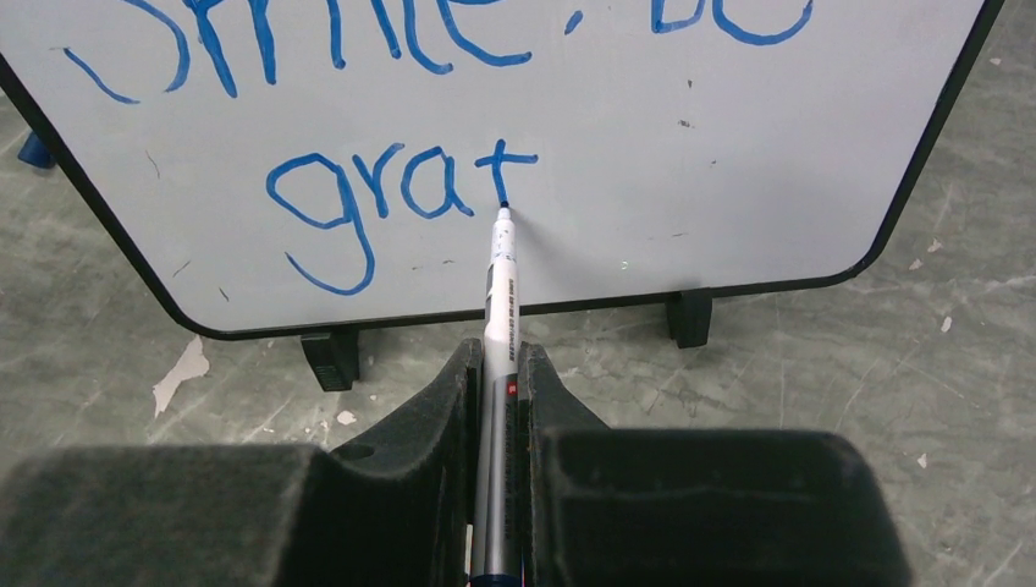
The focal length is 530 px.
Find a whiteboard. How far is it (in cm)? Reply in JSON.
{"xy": [303, 135], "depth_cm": 17.3}
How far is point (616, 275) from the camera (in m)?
0.219
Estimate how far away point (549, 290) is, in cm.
22.2
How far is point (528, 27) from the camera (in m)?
0.154
